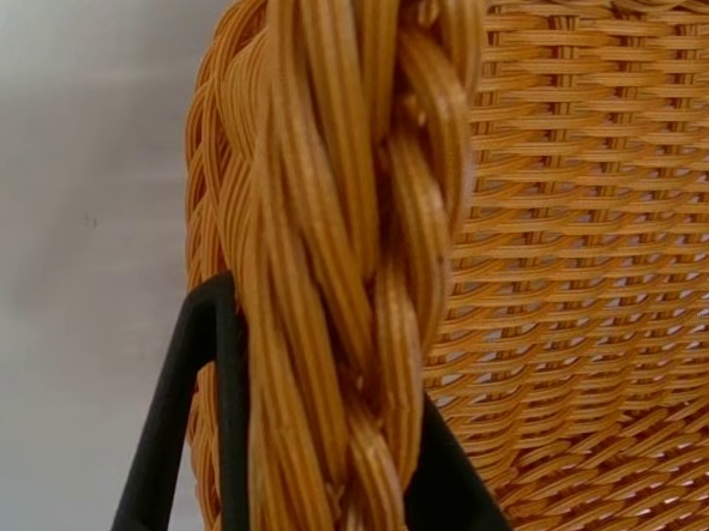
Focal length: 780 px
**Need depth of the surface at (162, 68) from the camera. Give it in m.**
0.168

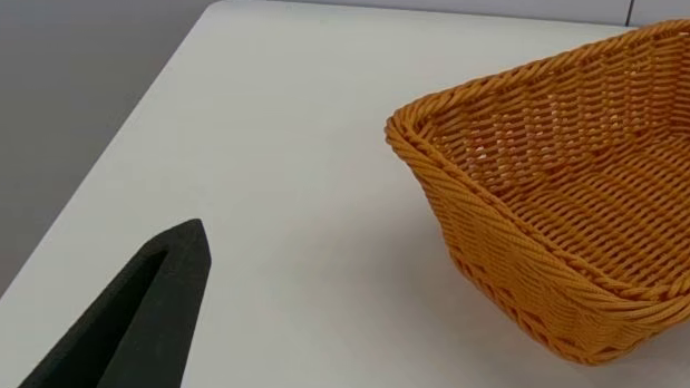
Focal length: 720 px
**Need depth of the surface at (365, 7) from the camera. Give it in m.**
0.704

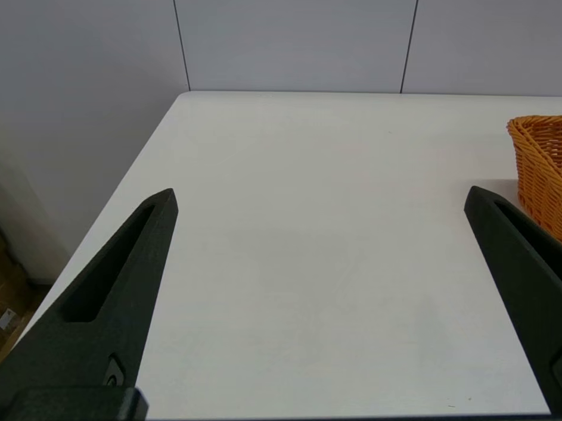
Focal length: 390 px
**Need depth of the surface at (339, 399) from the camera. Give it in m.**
0.280

